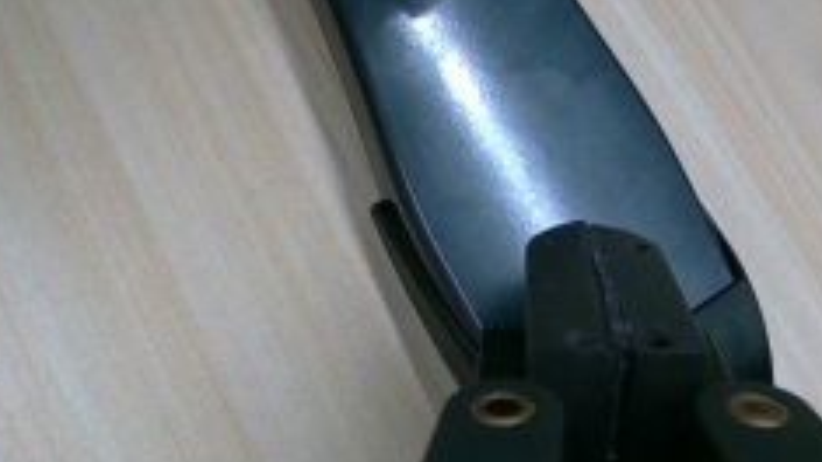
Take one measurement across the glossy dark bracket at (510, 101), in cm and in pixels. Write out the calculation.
Real span ≈ 4.5 cm
Edges: (379, 174), (606, 49)
Apparent span = √((606 - 379)² + (174 - 49)²) = 259 px
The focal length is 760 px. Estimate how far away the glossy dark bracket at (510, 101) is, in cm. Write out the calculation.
Distance = focal length × real span / apparent span = 760 × 4.5 / 259 = 13.2 cm
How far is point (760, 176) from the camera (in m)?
0.15
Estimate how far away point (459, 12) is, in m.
0.13
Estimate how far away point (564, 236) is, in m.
0.11
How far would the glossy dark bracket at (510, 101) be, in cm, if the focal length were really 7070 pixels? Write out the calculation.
Distance = focal length × real span / apparent span = 7070 × 4.5 / 259 = 122.8 cm
